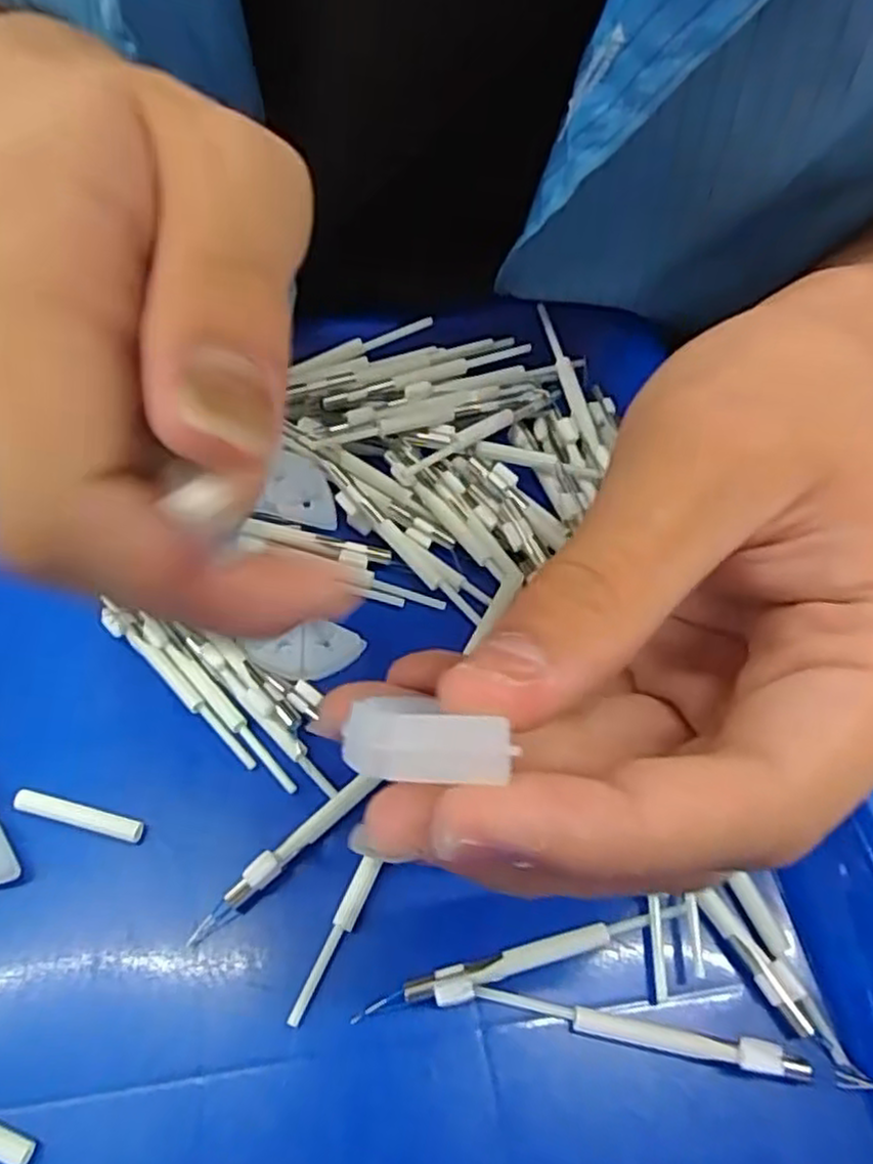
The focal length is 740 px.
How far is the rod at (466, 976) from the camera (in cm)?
16.5
